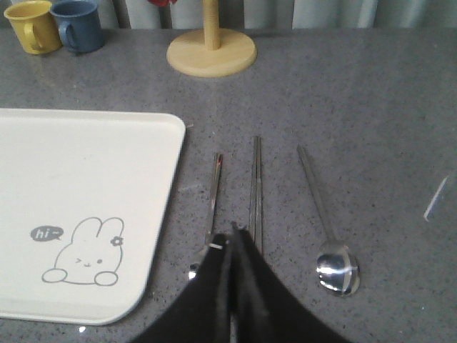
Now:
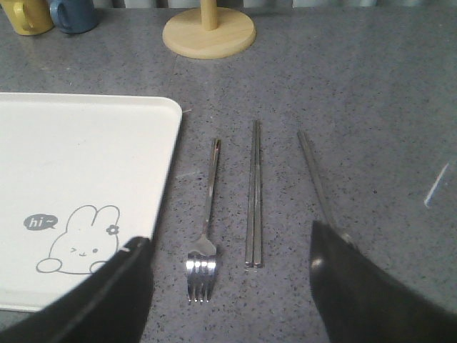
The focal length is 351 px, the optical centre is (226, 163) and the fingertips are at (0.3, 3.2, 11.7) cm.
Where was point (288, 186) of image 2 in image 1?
[288, 200]
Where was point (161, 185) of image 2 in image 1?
[165, 198]
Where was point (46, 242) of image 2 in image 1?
[52, 253]
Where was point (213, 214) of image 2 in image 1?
[215, 226]
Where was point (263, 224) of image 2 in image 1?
[263, 236]
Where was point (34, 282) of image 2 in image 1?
[40, 292]
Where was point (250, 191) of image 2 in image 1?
[251, 204]
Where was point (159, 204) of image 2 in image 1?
[163, 216]
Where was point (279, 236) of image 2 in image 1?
[280, 248]
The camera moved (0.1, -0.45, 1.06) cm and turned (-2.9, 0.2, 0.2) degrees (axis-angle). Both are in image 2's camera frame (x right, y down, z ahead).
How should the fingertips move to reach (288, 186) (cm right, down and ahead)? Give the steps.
In image 1: (288, 200)
Lens distortion: small
Corrected for the turn = (288, 200) rotated by (2.9, -0.2, -0.2) degrees = (287, 182)
Shift in y = 182 - 186 = -4 px, too small to triangulate
Depth by eye ≈ 35.6 cm
Right of the camera = (x - centre x) · depth / focal length = (288 - 226) · 35.6 / 351 = 6.3 cm
Down from the camera = (y - centre y) · depth / focal length = (186 - 163) · 35.6 / 351 = 2.3 cm
From the fingertips = (right, down, depth) - fingertips = (6.3, 2.3, 35.6) - (0.3, 3.2, 11.7) = (6.0, -0.9, 23.9) cm
Between the fingers? no
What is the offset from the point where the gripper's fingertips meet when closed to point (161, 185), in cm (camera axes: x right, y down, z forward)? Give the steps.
In image 1: (165, 198)
Lens distortion: small
Corrected for the turn = (165, 198) rotated by (2.9, -0.2, -0.2) degrees = (164, 180)
Shift in y = 180 - 185 = -5 px, too small to triangulate
Depth by eye ≈ 34.6 cm
Right of the camera = (x - centre x) · depth / focal length = (161 - 226) · 34.6 / 351 = -6.4 cm
Down from the camera = (y - centre y) · depth / focal length = (185 - 163) · 34.6 / 351 = 2.2 cm
From the fingertips = (right, down, depth) - fingertips = (-6.4, 2.2, 34.6) - (0.3, 3.2, 11.7) = (-6.7, -1.0, 22.9) cm
Between the fingers? no
